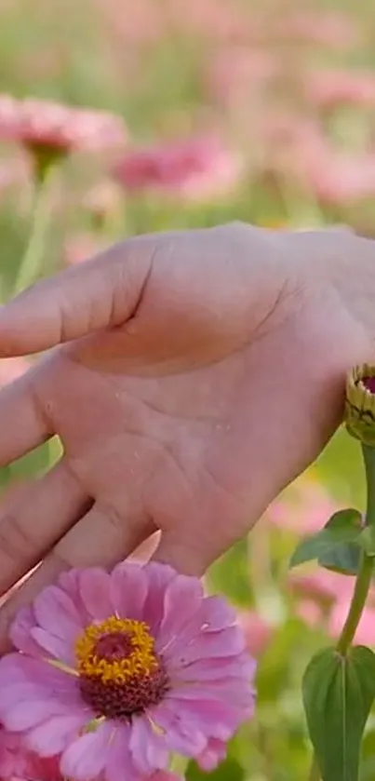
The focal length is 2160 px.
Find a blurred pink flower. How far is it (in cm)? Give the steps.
Location: (181, 168)
Edges: (115, 169), (241, 168)
Apparent span = √((241 - 115)² + (169 - 168)²) = 126 px
Real span ≈ 5.9 cm
Depth = focal length · real span / apparent span = 2160 · 5.9 / 126 = 101.1 cm
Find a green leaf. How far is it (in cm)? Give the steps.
Location: (328, 537)
Edges: (289, 565), (360, 515)
Apparent span = √((360 - 289)² + (565 - 515)²) = 87 px
Real span ≈ 2.2 cm
Depth = focal length · real span / apparent span = 2160 · 2.2 / 87 = 54.6 cm
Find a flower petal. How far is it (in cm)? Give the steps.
Location: (179, 608)
Edges: (159, 652), (192, 577)
Apparent span = √((192 - 159)² + (652 - 577)²) = 82 px
Real span ≈ 2.1 cm
Depth = focal length · real span / apparent span = 2160 · 2.1 / 82 = 55.3 cm
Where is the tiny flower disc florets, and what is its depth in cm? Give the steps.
Location: (119, 667)
Edges: (107, 618), (130, 718)
Apparent span = √((130 - 107)² + (718 - 618)²) = 103 px
Real span ≈ 2.6 cm
Depth = focal length · real span / apparent span = 2160 · 2.6 / 103 = 54.5 cm
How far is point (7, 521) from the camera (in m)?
0.610
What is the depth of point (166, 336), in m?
0.594
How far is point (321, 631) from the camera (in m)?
0.702
